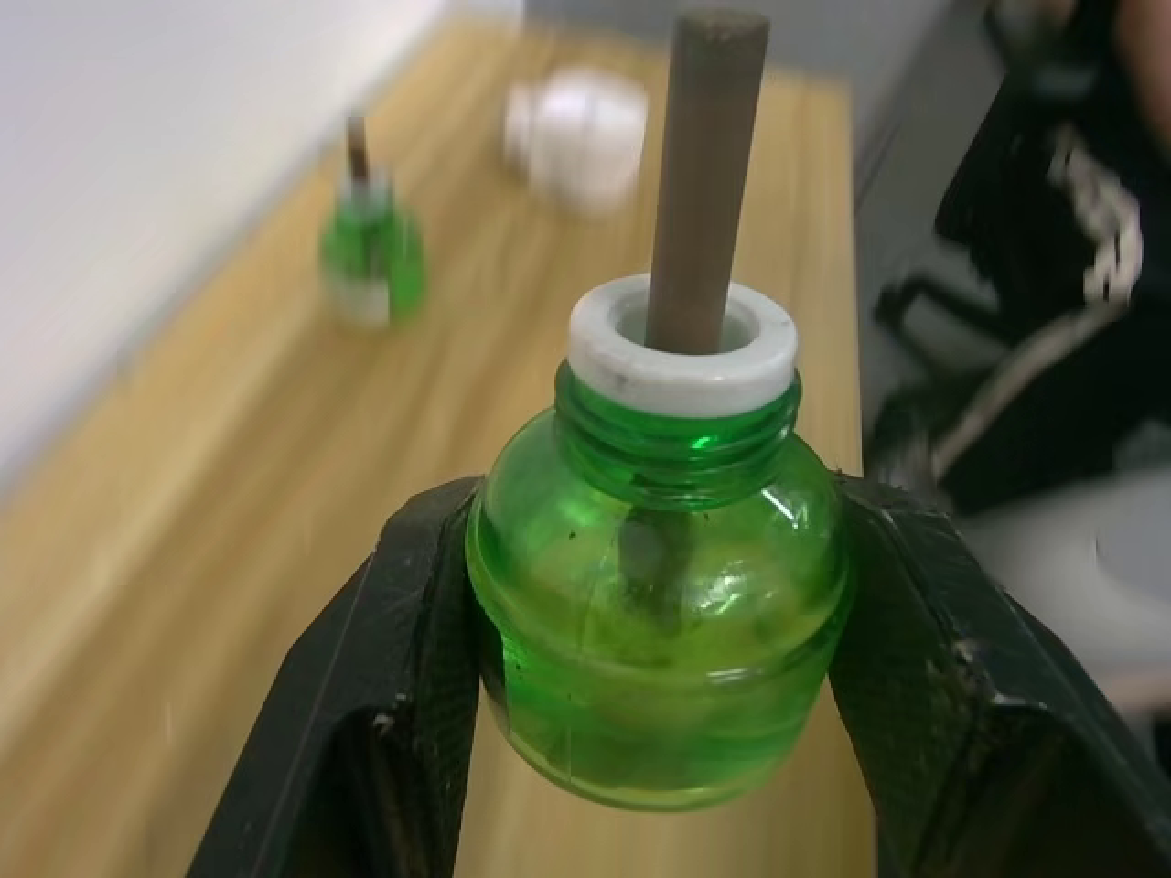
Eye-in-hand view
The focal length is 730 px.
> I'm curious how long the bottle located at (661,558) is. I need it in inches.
It measures roughly 2.3 inches.
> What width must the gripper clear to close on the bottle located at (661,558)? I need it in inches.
It measures about 1.6 inches.
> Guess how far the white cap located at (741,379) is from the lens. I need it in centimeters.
The depth is 6.3 centimeters.
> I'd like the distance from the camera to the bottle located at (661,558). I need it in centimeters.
Around 6.9 centimeters.
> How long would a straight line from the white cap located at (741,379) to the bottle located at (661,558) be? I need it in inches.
About 0.7 inches, straight-line.
